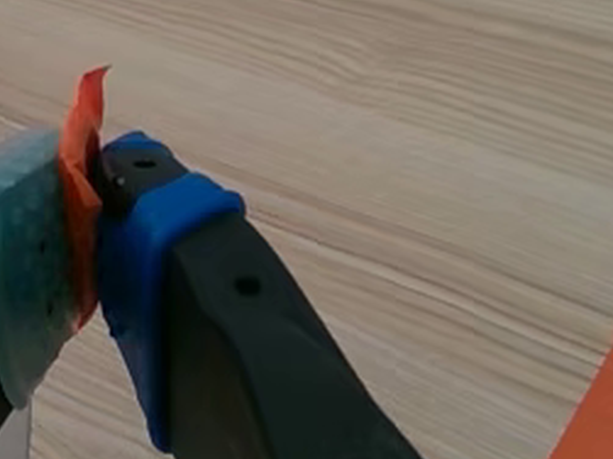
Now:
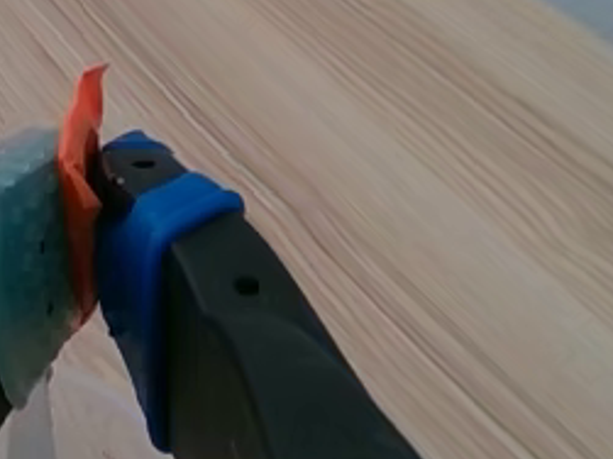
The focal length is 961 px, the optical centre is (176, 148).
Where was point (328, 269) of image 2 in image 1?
hidden
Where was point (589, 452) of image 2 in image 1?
[435, 240]
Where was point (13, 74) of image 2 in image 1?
out of view
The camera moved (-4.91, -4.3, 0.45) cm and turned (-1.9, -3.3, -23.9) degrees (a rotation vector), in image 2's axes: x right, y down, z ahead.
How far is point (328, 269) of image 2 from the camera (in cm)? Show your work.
Match in image 1: hidden, so can't triangulate
Depth by eye ≈ 36.5 cm
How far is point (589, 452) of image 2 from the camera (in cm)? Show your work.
Match in image 1: (435, 240)
Lens distortion: small
Without the rotation = (435, 240) rotated by (1.9, 3.3, 23.9) degrees = (438, 320)
Shift in x = 438 - 589 = -151 px
Pixels from centre = 438 - 176 = 262 px
Depth = (focal length · move right - pixels from centre · move ahead) / shift = (961 · (-4.91) - 262 · 0.45) / (-151) = (-4718.51 - 117.9) / (-151) = -4836.41 / (-151) = 32.0 cm
